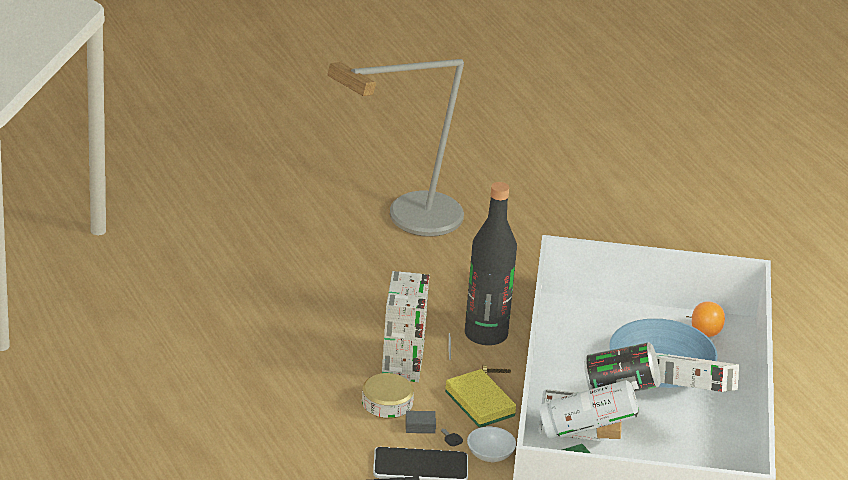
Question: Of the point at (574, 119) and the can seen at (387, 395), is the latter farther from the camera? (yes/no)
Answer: No

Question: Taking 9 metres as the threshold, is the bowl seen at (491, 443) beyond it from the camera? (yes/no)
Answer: No

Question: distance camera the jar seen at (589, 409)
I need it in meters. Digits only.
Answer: 3.73

